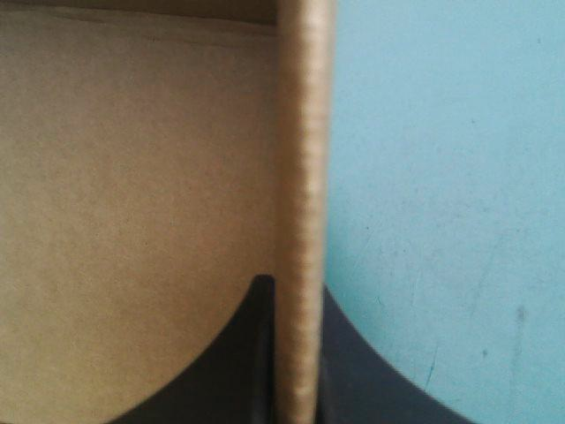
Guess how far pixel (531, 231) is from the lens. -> 320mm.
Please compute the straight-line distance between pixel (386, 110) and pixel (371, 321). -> 165mm.
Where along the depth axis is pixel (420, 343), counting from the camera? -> 311mm.
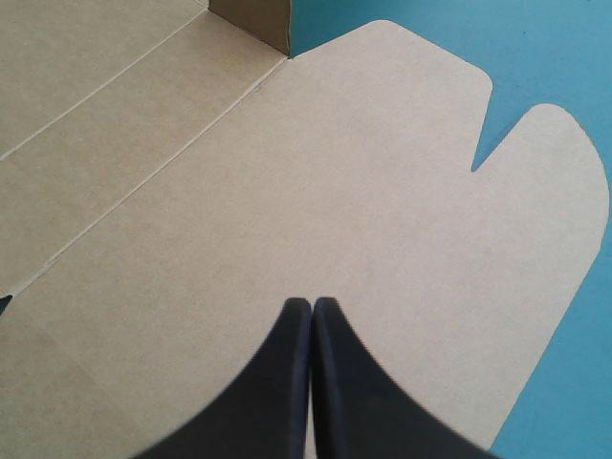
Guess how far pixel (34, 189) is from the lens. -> 334mm.
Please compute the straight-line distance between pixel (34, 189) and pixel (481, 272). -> 313mm.
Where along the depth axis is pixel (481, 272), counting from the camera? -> 319mm.
